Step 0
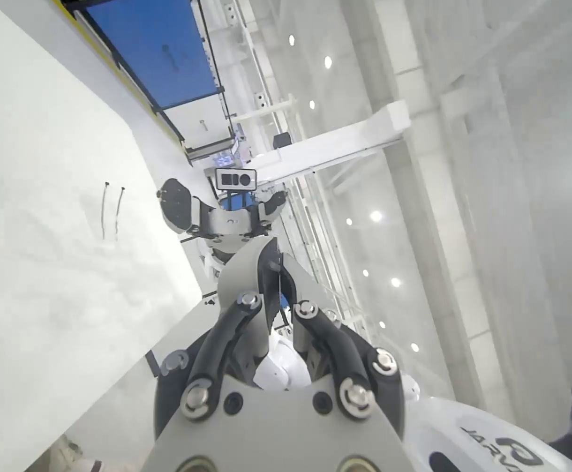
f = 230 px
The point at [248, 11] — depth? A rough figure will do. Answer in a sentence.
From the viewpoint of this photo, the point at [248, 11] is 4.3 m away.
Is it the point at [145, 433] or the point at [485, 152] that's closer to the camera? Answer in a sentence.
Between the point at [145, 433] and the point at [485, 152], the one that comes first in depth is the point at [145, 433].
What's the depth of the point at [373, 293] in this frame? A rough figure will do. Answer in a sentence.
In camera coordinates, the point at [373, 293] has a depth of 4.4 m.
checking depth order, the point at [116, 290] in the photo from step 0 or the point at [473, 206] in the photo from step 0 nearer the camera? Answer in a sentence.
The point at [116, 290] in the photo from step 0 and the point at [473, 206] in the photo from step 0 differ in depth, and the closer of them is the point at [116, 290] in the photo from step 0.
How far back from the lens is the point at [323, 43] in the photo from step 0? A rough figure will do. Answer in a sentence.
The camera sees the point at [323, 43] in the photo from step 0 at a depth of 3.3 m.
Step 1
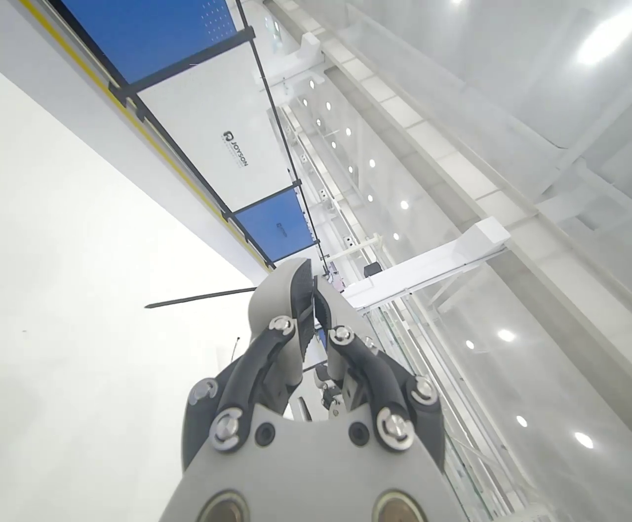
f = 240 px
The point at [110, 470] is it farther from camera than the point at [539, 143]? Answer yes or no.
No
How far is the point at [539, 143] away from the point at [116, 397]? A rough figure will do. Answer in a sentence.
The Euclidean distance from the point at [539, 143] to the point at [116, 397] measures 3.2 m.
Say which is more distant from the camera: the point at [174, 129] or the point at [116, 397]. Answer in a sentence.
Of the point at [174, 129] and the point at [116, 397], the one sitting further away is the point at [174, 129].
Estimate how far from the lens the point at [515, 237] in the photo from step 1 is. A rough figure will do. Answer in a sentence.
Looking through the camera, the point at [515, 237] in the photo from step 1 is about 2.2 m away.
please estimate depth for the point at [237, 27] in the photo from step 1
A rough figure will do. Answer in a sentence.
Measured from the camera, the point at [237, 27] in the photo from step 1 is 1.3 m away.
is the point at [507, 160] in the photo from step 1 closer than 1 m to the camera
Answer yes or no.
No
